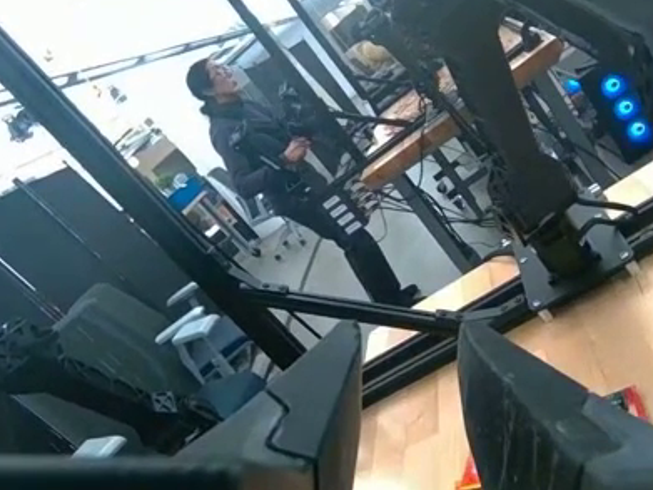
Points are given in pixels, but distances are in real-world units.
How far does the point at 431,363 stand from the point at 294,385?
2.120 feet

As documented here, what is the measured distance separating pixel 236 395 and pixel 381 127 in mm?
1241

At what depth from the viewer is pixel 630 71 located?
25.6cm

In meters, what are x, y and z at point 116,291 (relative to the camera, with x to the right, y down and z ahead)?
(-0.982, 0.221, 2.617)

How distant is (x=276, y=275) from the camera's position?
4.969 m

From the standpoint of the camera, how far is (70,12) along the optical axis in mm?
4239

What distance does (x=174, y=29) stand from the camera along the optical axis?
4.714m

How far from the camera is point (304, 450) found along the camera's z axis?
0.196 feet

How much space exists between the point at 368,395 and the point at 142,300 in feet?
8.438

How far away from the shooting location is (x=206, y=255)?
0.675 meters

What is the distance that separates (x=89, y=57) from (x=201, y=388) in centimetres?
329.8

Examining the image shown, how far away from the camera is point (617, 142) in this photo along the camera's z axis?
2425 millimetres

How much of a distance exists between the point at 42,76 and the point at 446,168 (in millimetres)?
2481

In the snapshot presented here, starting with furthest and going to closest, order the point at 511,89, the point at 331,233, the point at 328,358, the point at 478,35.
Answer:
the point at 331,233 > the point at 511,89 > the point at 478,35 > the point at 328,358

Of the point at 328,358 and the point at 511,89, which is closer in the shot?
the point at 328,358

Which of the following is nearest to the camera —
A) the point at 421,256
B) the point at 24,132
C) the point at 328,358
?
the point at 328,358

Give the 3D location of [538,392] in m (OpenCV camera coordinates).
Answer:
(0.030, 0.021, 0.074)

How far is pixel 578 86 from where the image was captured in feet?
8.089

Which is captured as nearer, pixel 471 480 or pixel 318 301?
pixel 471 480

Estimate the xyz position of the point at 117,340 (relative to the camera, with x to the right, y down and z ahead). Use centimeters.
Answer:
(-84.9, 39.1, 227.3)

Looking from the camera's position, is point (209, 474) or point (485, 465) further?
point (485, 465)

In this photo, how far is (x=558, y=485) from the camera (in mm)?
64

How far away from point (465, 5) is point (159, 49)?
4.776 meters
